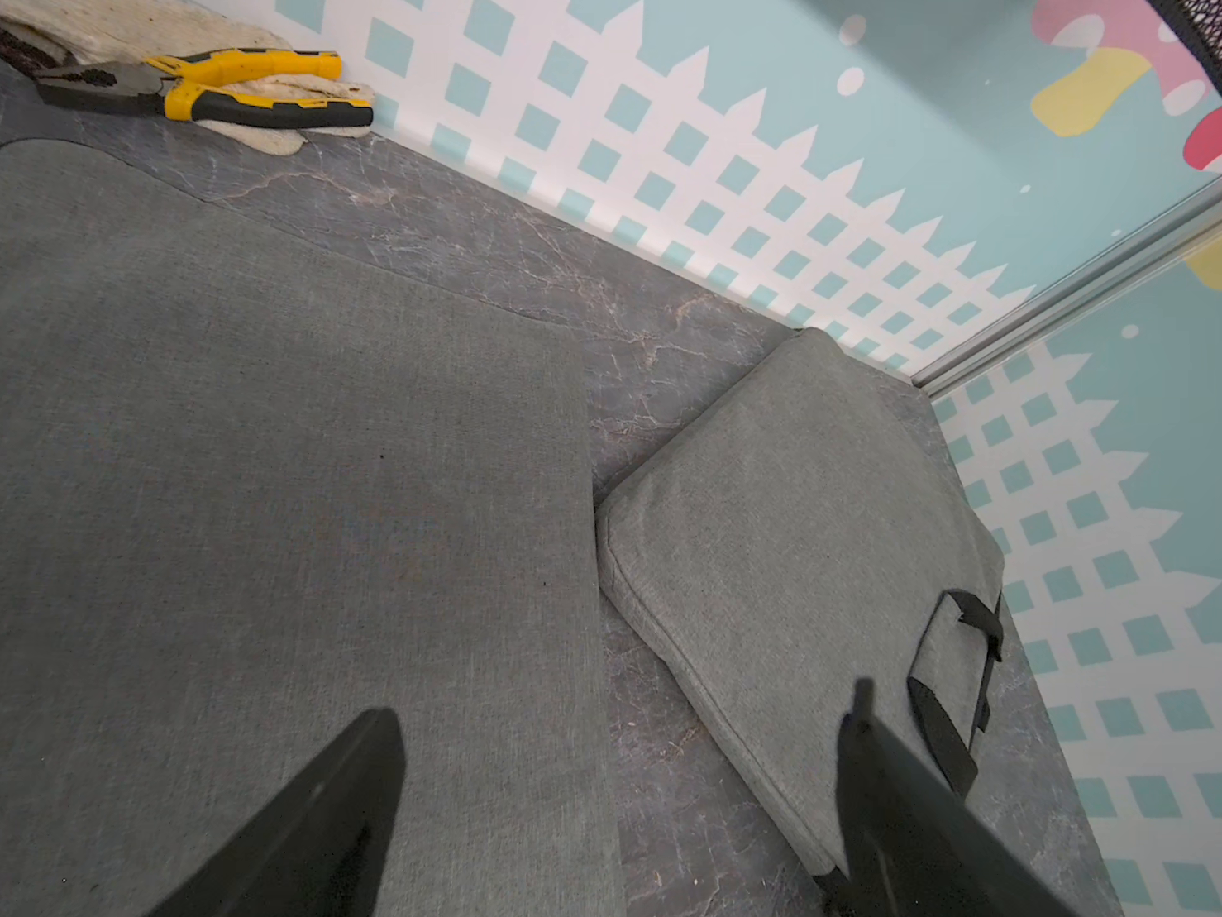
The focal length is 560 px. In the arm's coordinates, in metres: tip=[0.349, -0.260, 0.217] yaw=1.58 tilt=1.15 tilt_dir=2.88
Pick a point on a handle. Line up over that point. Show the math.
Handle: at (190, 100)
Spot straight below the gripper: (389, 800)
Error right in the picture ≈ -0.188 m
Error up in the picture ≈ 0.334 m
Picture right, in the arm's axes = (cos(yaw), sin(yaw)) = (cos(1.58), sin(1.58)) = (-0.009, 1.000)
Picture up, in the arm's axes = (-sin(yaw), cos(yaw)) = (-1.000, -0.009)
Move = error right * picture right + error up * picture up = -0.188 * (-0.009, 1.000) + 0.334 * (-1.000, -0.009) = (-0.332, -0.191) m
New position = tip + move = (0.349, -0.260) + (-0.332, -0.191) = (0.017, -0.451) m
Length of the move = sqrt((-0.332)^2 + (-0.191)^2) = 0.383 m
Lined up already (within 0.02 m)? 0.383 >= 0.02, so no
